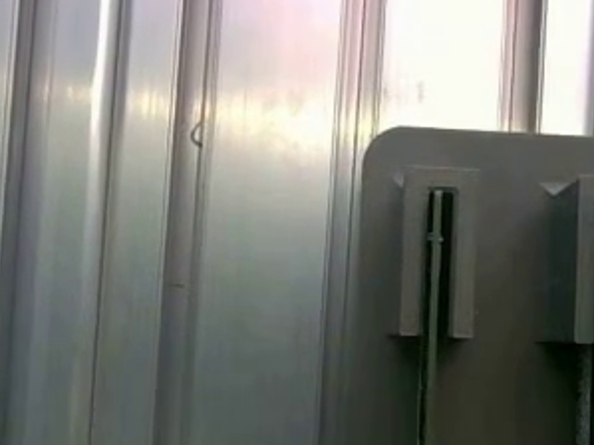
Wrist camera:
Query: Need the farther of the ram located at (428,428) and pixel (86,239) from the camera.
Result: Pixel (86,239) is more distant.
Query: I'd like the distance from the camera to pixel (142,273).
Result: Depth: 19.4 cm.
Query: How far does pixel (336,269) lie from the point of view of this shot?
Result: The camera is 19.1 cm from pixel (336,269).
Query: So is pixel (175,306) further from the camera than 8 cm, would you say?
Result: yes
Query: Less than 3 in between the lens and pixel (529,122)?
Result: no
